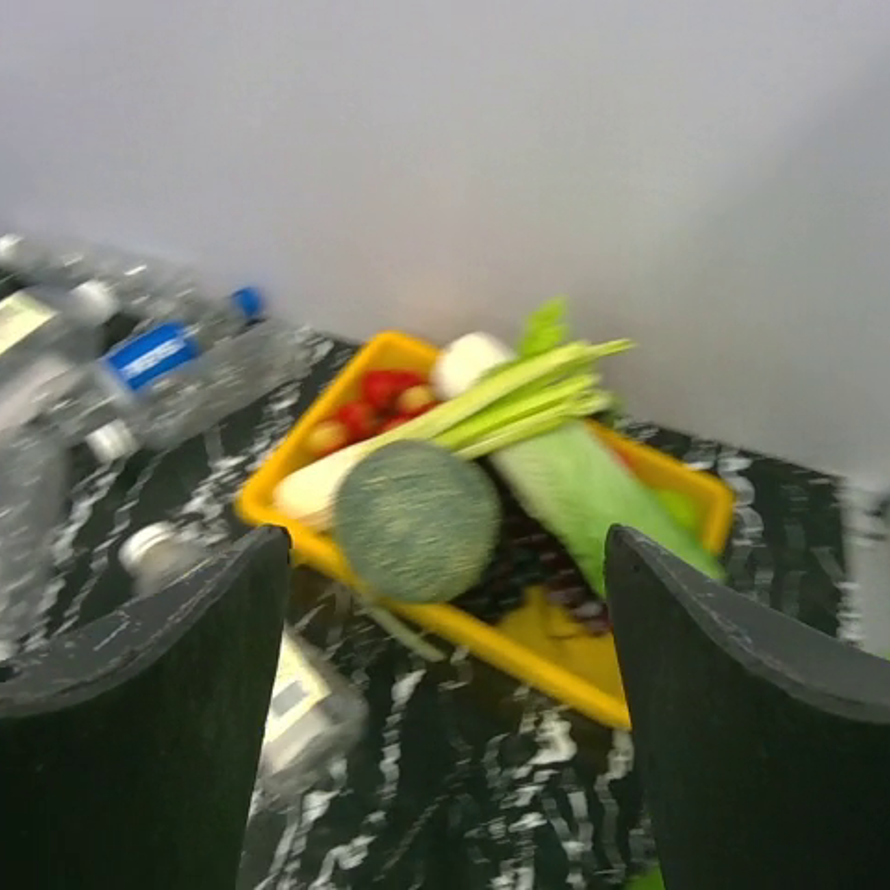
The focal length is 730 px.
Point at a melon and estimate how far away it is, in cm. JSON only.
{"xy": [416, 505], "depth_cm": 48.0}
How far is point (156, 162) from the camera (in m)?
0.667
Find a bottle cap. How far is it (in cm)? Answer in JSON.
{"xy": [251, 305], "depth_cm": 75.8}
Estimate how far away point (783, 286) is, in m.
0.606
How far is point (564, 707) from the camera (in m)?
0.590
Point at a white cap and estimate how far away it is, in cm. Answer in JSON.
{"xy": [151, 536], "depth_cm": 56.9}
